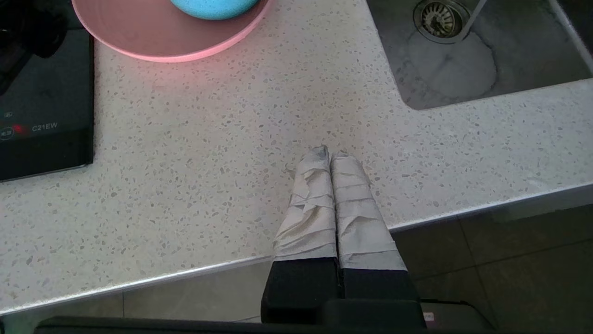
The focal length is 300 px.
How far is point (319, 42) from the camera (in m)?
0.310
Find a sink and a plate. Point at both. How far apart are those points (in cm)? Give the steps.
Sink: pixel (533, 70), depth ≈ 30.7 cm
Plate: pixel (153, 42), depth ≈ 29.6 cm
Gap across the image ≈ 38.3 cm
Depth gap = 30.7 - 29.6 = 1.1 cm
Straight-line distance = √(gap across the image² + depth gap²) = √(38.3² + 1.1²) = 38.3 cm
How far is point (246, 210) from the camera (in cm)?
26.0
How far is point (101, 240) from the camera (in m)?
0.252
